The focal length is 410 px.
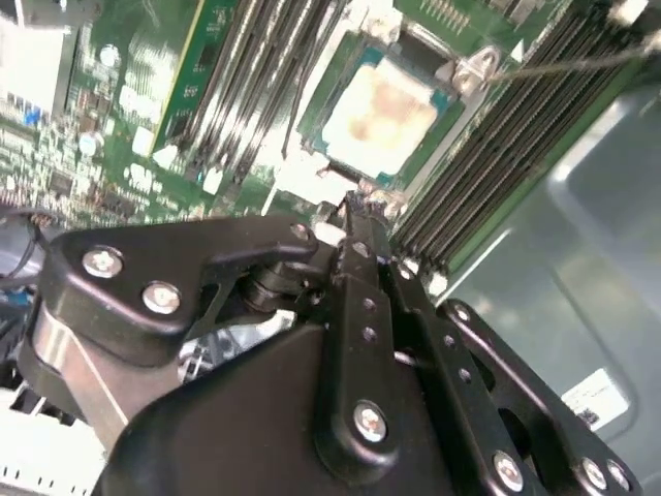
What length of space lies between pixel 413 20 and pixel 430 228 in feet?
0.344

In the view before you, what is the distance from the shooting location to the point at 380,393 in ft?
0.225

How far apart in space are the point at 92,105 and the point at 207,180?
6.6cm

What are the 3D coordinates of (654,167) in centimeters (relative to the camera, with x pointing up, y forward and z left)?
(3.1, 16.1, -13.0)

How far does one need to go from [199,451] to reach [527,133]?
20.1cm

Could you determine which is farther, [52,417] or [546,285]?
[52,417]

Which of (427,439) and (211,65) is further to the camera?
(211,65)

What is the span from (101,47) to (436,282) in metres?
0.202

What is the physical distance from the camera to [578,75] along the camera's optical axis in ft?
0.597

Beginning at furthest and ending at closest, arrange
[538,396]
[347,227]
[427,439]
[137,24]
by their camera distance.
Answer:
[137,24] > [347,227] > [538,396] > [427,439]

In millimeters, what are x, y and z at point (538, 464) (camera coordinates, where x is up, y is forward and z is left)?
(-47, 88, -45)

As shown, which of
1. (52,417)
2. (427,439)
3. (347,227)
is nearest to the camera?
(427,439)

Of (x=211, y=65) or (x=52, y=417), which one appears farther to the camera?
(x=52, y=417)

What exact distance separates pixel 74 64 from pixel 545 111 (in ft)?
0.720

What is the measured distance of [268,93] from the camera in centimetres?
18.9

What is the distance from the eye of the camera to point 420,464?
2.66 inches

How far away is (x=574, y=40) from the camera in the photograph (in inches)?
6.84

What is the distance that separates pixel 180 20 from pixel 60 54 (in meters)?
0.054

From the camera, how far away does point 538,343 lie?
17.3 centimetres

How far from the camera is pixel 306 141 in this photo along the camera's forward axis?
199 mm

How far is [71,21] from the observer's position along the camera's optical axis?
5.50 inches

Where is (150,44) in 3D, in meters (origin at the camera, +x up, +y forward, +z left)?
(0.089, 0.180, 0.079)

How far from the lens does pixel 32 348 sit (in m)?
0.073
